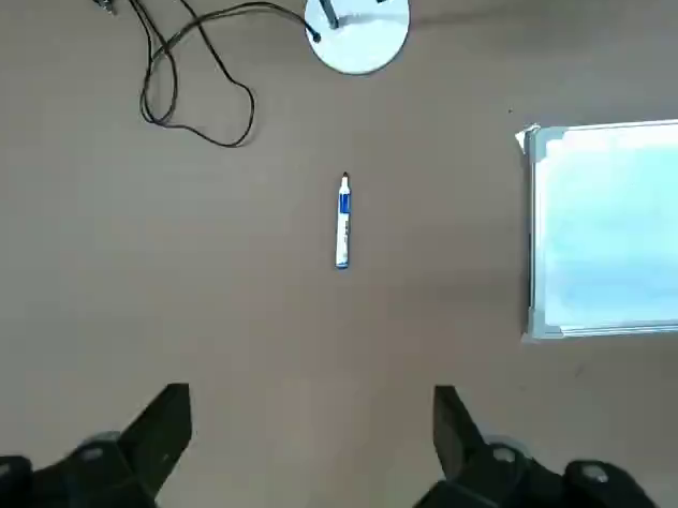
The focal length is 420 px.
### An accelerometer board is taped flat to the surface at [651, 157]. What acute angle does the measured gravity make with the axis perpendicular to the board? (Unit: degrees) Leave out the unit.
1

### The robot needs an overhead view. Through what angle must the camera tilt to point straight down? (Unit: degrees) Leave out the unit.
8

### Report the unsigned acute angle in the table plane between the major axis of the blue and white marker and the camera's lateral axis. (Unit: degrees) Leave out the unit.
88

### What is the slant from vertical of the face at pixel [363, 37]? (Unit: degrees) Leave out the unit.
84

